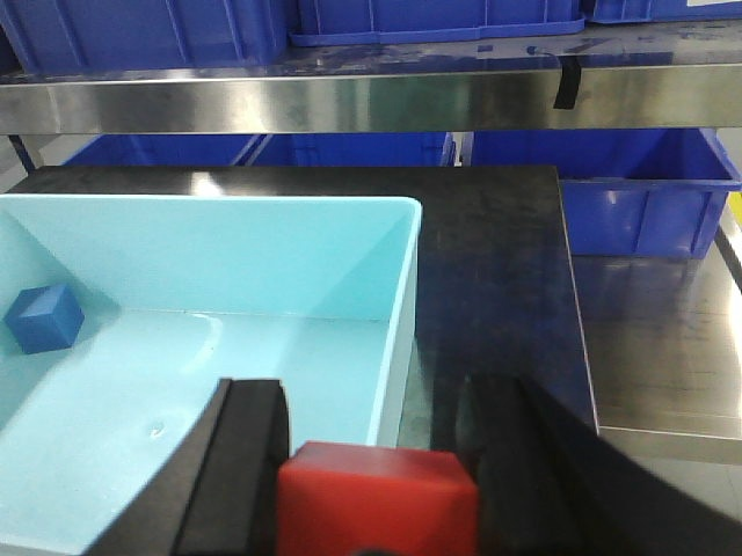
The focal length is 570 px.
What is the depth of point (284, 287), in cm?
42.3
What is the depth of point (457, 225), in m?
0.52
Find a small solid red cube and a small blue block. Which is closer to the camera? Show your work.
Small solid red cube: pixel (378, 504), depth ~ 9.2 cm
Small blue block: pixel (43, 320), depth ~ 41.3 cm
Depths: 9.2 < 41.3
Closer: small solid red cube
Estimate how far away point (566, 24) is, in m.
0.66
